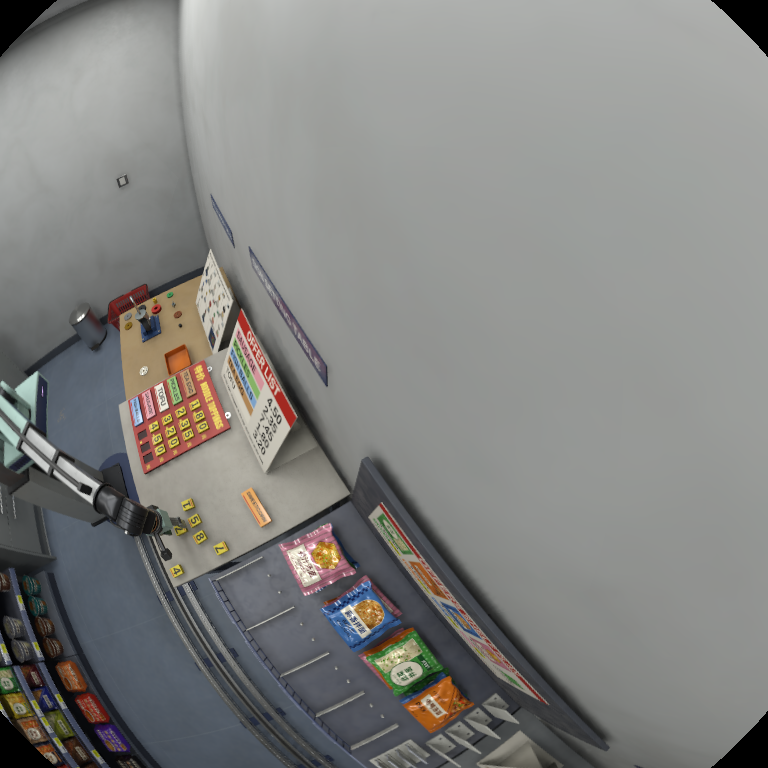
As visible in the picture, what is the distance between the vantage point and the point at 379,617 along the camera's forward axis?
0.598m

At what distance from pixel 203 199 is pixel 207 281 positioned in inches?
29.68

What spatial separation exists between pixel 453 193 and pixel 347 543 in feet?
2.812

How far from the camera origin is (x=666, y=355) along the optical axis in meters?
0.092

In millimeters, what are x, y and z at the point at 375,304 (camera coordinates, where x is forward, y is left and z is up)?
(290, 8, 78)

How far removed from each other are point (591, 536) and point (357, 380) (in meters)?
0.342

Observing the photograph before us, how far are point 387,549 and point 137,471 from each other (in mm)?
869

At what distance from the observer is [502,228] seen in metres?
0.139

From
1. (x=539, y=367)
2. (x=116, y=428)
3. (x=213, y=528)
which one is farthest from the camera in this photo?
(x=116, y=428)

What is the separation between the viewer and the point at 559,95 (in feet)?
0.235

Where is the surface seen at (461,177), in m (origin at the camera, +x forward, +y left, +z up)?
(0.141, -0.044, 0.117)

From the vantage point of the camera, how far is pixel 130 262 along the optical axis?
1.816m

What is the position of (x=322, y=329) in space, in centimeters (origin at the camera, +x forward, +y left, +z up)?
(45.9, 9.5, 8.4)

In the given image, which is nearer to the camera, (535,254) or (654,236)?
(654,236)

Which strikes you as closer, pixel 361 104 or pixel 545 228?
pixel 545 228

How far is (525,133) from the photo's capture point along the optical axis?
0.097 m

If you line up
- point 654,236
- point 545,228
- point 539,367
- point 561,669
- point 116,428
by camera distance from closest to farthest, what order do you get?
1. point 654,236
2. point 545,228
3. point 539,367
4. point 561,669
5. point 116,428

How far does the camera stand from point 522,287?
0.485ft

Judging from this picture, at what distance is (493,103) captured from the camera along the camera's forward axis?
3.85 inches

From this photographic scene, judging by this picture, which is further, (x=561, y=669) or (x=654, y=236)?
(x=561, y=669)

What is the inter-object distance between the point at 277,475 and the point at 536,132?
3.149 feet

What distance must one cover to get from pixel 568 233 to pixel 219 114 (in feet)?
2.842

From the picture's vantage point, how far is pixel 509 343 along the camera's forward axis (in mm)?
174
